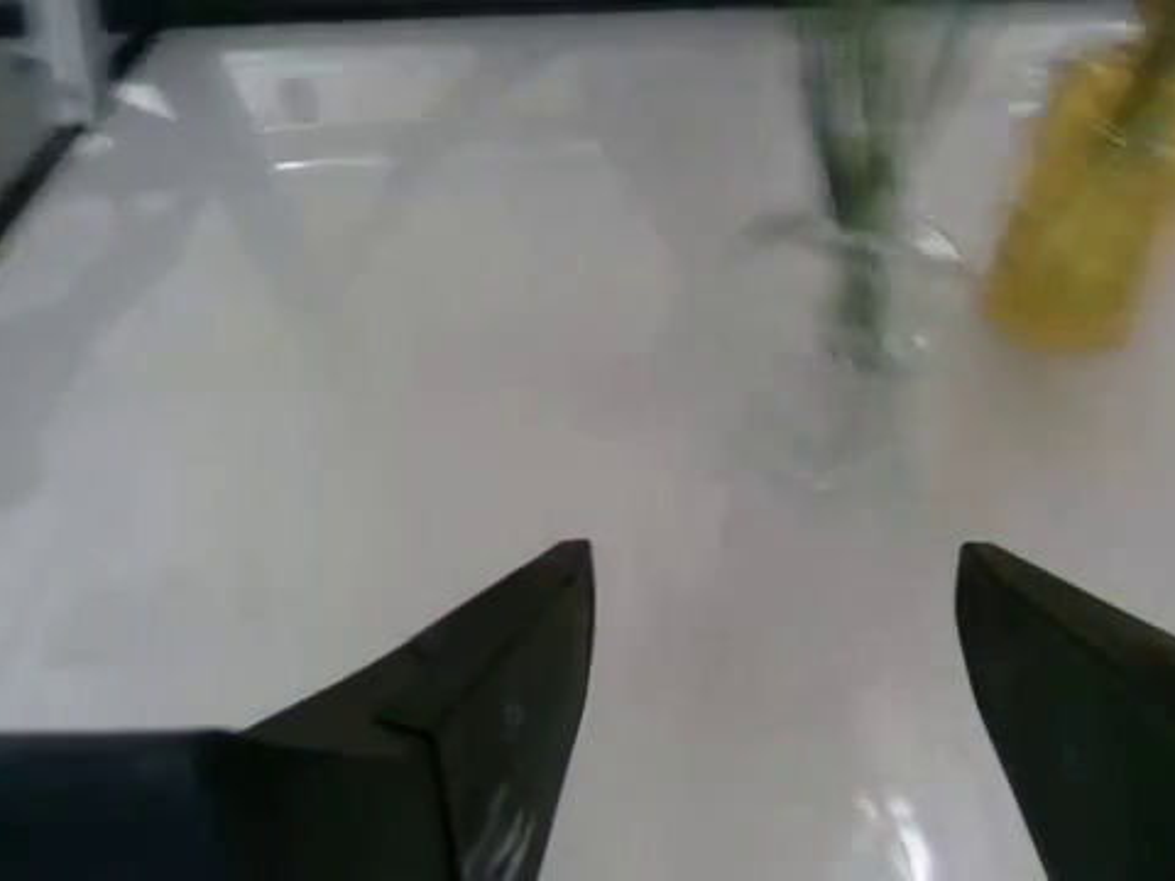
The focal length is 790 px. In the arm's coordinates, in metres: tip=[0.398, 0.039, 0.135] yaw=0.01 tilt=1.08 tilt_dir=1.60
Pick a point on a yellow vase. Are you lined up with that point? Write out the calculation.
Yellow vase: pixel (1112, 184)
Where the gripper would land if lowered straight down: (754, 839)
Error right in the picture ≈ 0.133 m
Error up in the picture ≈ 0.195 m
Picture right, in the arm's axes = (cos(yaw), sin(yaw)) = (cos(0.01), sin(0.01)) = (1.000, 0.010)
Picture up, in the arm's axes = (-sin(yaw), cos(yaw)) = (-0.010, 1.000)
Move = error right * picture right + error up * picture up = 0.133 * (1.000, 0.010) + 0.195 * (-0.010, 1.000) = (0.131, 0.196) m
Target = tip + move = (0.398, 0.039) + (0.131, 0.196) = (0.529, 0.235) m
Length of the move = sqrt(0.131^2 + 0.196^2) = 0.236 m
Lined up (within 0.02 m)? 0.236 >= 0.02, so no
